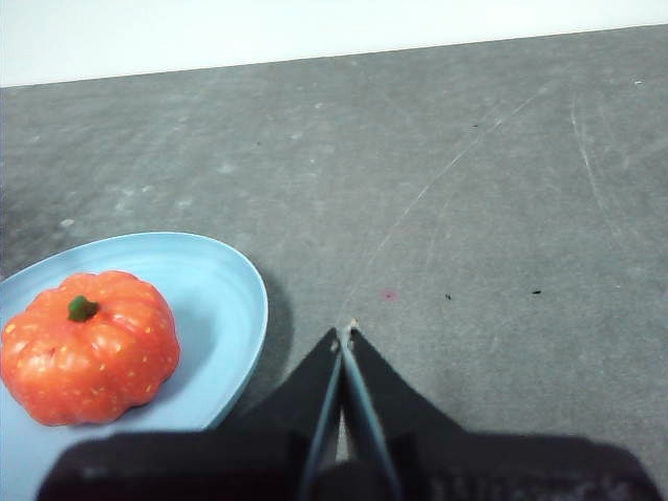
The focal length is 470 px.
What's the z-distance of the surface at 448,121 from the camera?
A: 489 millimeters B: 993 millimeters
A
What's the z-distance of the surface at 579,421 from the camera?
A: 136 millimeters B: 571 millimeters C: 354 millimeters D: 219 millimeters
D
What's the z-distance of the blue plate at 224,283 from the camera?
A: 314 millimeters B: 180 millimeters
A
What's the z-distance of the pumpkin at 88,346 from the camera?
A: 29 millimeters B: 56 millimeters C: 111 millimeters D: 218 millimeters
D
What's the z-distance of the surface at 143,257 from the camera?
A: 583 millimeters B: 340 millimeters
B
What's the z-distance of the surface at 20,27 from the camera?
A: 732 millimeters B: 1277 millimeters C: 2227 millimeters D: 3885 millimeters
A
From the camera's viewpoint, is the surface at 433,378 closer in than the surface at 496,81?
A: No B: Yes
B
